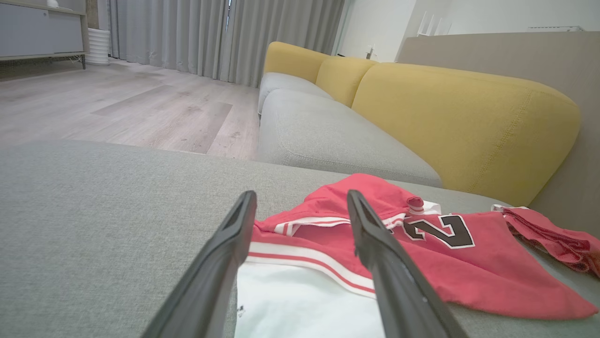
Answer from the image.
the point at column 96, row 65 z distance from camera	234 centimetres
the yellow backrest seen at column 464, row 122 distance to camera	74 centimetres
distance from camera to the point at column 84, row 55	221 centimetres
farther target (the point at column 545, row 263, the point at column 220, row 75)	the point at column 220, row 75
the point at column 122, row 75 range from camera	220 centimetres
camera range to the point at column 444, row 198	46 centimetres
straight-line distance the yellow backrest seen at column 464, row 122 to the point at column 122, row 75	287 centimetres
